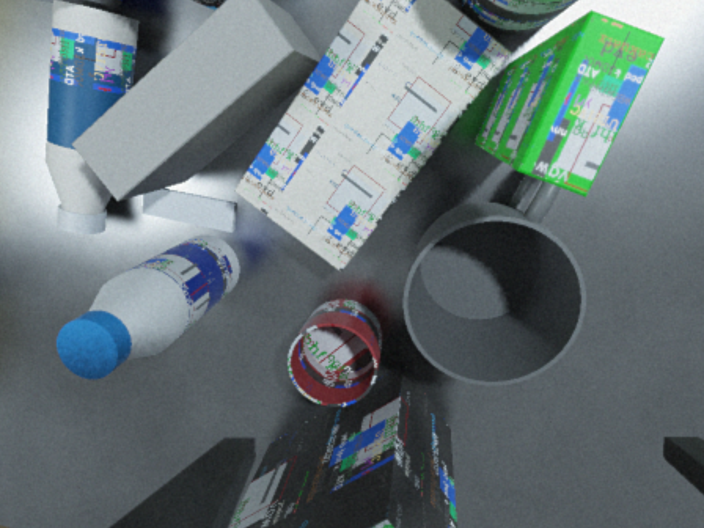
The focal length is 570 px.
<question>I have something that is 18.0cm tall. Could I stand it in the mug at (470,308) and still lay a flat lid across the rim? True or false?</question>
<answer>False</answer>
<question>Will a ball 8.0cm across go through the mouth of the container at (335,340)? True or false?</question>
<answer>False</answer>
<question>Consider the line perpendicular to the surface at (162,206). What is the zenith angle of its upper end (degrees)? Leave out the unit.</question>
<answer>0</answer>
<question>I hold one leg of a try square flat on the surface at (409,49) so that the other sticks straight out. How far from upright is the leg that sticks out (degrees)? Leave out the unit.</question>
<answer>0</answer>
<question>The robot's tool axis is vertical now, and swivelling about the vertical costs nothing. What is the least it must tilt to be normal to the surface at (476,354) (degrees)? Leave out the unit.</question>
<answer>88</answer>
